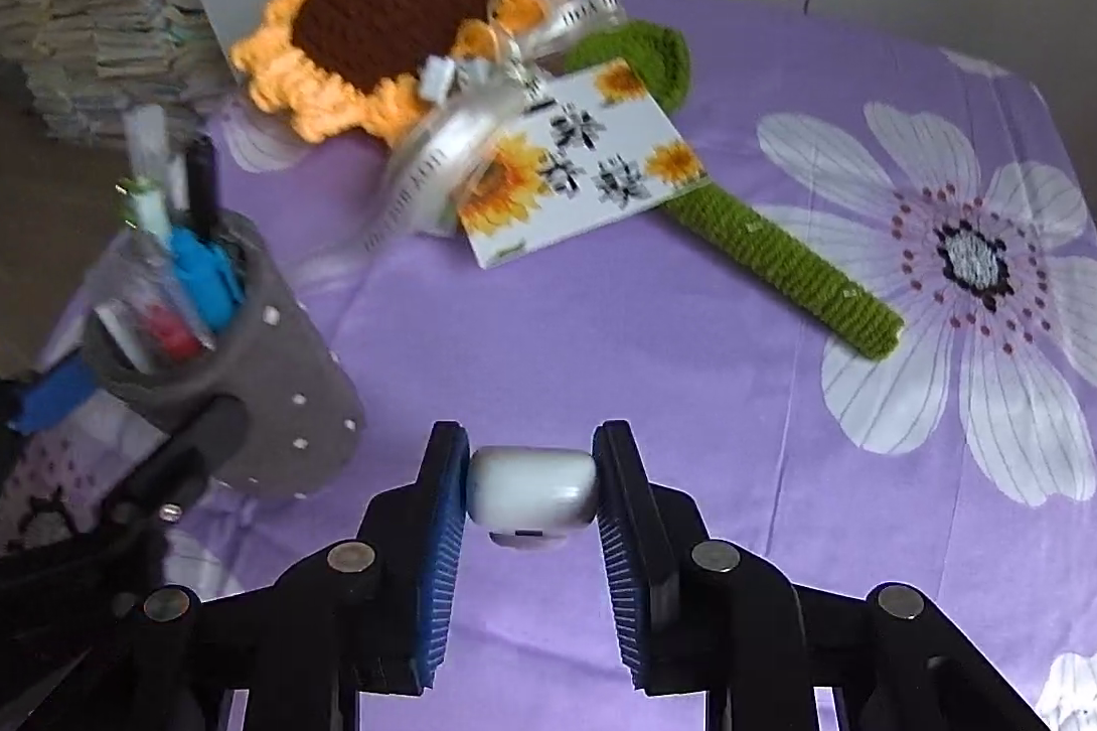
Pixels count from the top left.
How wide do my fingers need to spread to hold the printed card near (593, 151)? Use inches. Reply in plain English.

Edge to edge, the printed card near (593, 151) spans 4.0 inches.

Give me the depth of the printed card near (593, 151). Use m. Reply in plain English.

The printed card near (593, 151) lies at roughly 0.280 metres from the camera.

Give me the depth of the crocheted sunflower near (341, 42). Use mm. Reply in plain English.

The crocheted sunflower near (341, 42) has a depth from the camera of 317 millimetres.

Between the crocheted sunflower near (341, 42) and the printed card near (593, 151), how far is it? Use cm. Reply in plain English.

In the real scene, the printed card near (593, 151) and the crocheted sunflower near (341, 42) are separated by 15.7 centimetres, point to point.

